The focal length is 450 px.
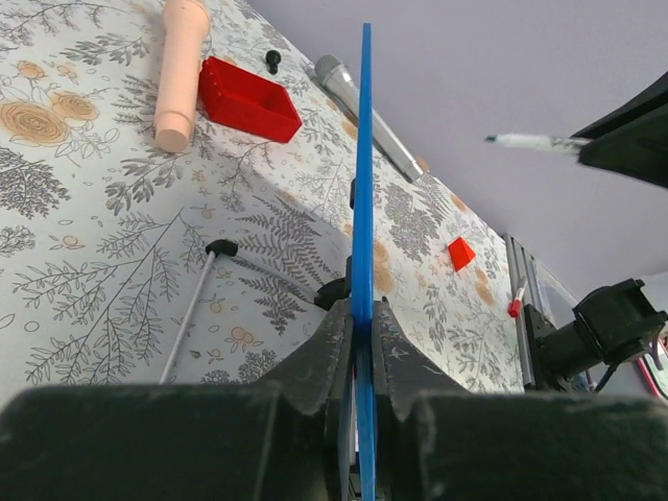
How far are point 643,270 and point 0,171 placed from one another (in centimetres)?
98.8

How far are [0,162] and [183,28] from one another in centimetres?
24.5

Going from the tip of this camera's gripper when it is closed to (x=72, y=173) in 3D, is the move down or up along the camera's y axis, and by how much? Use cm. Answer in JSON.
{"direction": "up", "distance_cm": 7.2}

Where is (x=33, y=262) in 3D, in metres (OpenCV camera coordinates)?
(-0.167, 0.007, 0.261)

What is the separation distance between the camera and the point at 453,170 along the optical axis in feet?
2.679

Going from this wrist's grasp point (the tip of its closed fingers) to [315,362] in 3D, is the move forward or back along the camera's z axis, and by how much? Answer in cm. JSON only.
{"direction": "back", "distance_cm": 5.8}

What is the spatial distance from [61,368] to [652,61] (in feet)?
2.735

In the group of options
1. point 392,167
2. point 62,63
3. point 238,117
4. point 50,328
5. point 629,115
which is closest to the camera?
point 50,328

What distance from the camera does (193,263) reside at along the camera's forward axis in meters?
0.331

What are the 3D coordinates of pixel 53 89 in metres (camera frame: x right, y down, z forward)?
(-0.210, -0.121, 0.352)

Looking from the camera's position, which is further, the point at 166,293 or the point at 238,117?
the point at 238,117

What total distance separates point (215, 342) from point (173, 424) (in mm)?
280

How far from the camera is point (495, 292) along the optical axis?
641mm

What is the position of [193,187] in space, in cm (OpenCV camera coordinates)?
(-11.5, -5.2, 38.1)

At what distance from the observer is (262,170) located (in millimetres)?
458

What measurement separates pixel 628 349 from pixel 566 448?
0.590 meters

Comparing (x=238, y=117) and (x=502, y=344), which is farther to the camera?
(x=502, y=344)

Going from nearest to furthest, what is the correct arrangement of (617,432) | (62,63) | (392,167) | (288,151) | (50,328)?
(617,432) < (50,328) < (62,63) < (288,151) < (392,167)

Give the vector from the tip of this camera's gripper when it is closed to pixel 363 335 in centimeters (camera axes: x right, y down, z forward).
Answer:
(-0.1, 0.3, -2.5)

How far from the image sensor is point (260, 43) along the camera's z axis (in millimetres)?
655

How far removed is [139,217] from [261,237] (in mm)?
102

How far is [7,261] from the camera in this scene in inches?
9.97

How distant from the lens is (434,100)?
0.759 metres

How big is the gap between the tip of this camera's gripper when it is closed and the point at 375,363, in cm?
5.8

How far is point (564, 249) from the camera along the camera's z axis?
852 millimetres

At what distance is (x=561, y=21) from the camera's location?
2.152 feet

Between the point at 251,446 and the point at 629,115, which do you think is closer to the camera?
the point at 251,446
